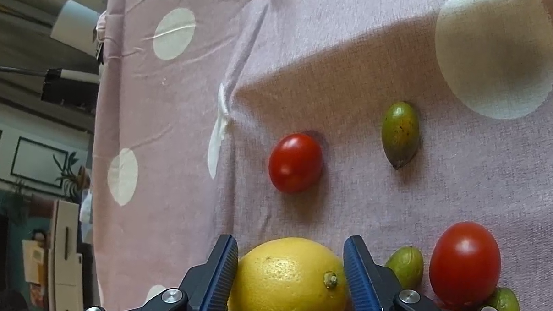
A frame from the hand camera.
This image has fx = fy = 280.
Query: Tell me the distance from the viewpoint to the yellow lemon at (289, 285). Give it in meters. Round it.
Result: 0.11 meters.
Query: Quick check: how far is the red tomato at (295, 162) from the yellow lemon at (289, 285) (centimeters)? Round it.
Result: 6 centimeters.
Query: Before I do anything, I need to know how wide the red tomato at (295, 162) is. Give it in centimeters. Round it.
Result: 3 centimeters.
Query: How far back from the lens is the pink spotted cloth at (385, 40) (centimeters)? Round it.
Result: 12 centimeters.
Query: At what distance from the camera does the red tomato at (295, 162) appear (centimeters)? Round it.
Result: 15 centimeters.
